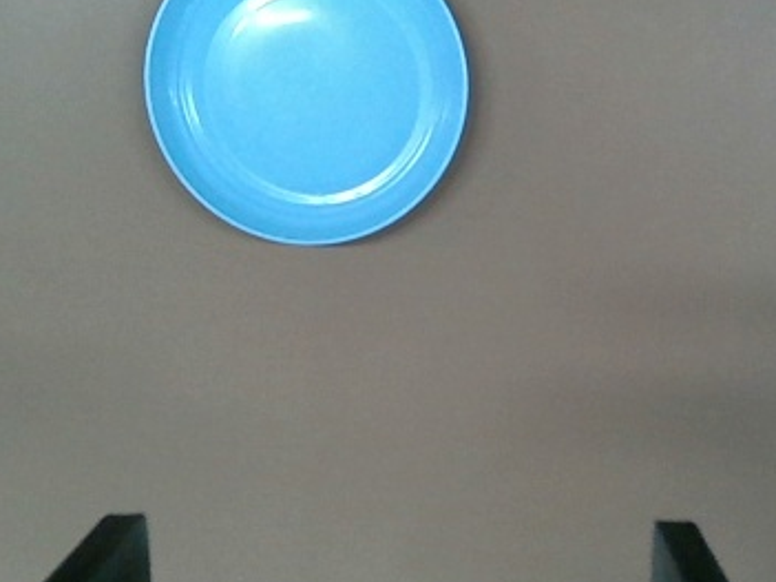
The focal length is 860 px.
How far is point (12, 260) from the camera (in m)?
0.566
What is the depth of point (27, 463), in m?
0.591
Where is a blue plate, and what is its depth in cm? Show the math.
Pixel: (306, 54)
Edges: (147, 82), (467, 82)
Size in pixels = 467 - 147 = 320 px
Physical size ≈ 19.9 cm
Distance from the camera = focal length · physical size / size in pixels = 860 · 19.9 / 320 = 53.5 cm
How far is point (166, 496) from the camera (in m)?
0.598
